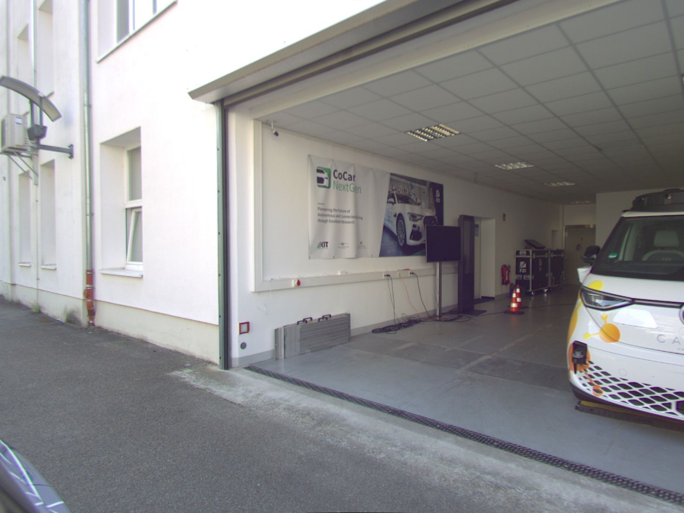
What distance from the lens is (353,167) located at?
684 cm

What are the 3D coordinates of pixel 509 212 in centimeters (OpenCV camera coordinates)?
(471, -121, 1180)

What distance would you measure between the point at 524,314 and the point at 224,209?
263 inches

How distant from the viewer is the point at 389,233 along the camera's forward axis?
24.9ft

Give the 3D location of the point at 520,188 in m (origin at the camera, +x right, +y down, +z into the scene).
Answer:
(4.66, -1.72, 10.88)

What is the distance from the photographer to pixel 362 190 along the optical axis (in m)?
7.01

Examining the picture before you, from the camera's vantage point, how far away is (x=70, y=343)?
7338 mm

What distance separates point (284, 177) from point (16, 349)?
16.6 feet

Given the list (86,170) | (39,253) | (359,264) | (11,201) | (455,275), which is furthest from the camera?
(11,201)

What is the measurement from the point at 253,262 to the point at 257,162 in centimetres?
123

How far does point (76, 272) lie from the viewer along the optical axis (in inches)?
333

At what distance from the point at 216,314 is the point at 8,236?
9.98 metres

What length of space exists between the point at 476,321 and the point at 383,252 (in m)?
2.57

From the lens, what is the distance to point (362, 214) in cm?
707

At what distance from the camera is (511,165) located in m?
7.98

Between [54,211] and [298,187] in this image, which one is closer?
[298,187]

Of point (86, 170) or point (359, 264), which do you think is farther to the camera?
point (86, 170)

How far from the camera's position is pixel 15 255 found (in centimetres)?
1177

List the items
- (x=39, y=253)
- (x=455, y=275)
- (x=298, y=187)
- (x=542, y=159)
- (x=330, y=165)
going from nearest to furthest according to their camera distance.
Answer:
(x=298, y=187), (x=330, y=165), (x=542, y=159), (x=455, y=275), (x=39, y=253)

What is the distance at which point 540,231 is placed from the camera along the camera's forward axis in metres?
13.8

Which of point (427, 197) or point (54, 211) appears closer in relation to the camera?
point (427, 197)

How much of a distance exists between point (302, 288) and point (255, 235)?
104 cm

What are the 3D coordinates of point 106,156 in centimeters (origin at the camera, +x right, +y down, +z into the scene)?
(-428, -177, 795)
